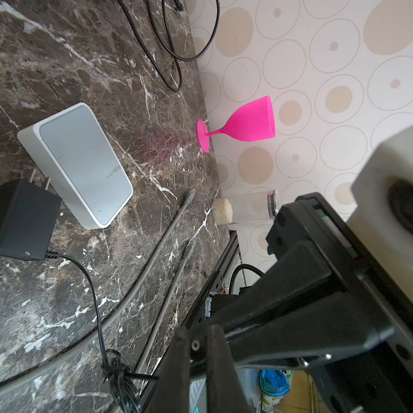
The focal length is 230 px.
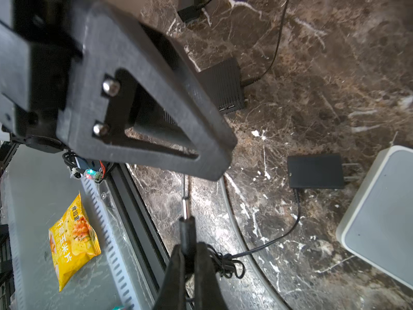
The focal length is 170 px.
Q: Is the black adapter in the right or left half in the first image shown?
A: left
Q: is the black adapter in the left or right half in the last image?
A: right
